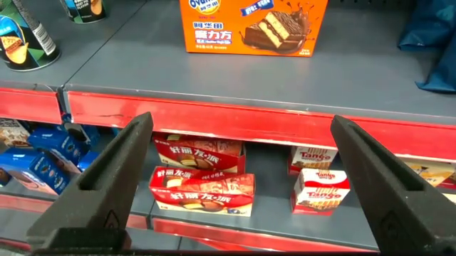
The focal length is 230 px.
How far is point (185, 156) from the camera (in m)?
0.603
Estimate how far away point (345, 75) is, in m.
0.286
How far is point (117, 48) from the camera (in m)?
0.351
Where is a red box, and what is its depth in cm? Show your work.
Position in the image: (189, 190)
Edge pixels: (150, 187), (254, 195)
Size in pixels = √((254 − 150)² + (195 − 187)²) = 104 px
Actual size ≈ 23.5 cm
Depth = focal length × actual size / size in pixels = 230 × 23.5 / 104 = 52.0 cm
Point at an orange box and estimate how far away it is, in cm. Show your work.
Position in the image: (239, 27)
Edge pixels: (184, 28), (319, 28)
Size in pixels = 319 − 184 = 135 px
Actual size ≈ 17.2 cm
Depth = focal length × actual size / size in pixels = 230 × 17.2 / 135 = 29.3 cm
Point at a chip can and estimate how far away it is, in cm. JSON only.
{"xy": [86, 11], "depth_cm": 40.9}
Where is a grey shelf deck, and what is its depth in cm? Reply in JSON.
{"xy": [353, 81], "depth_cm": 27.7}
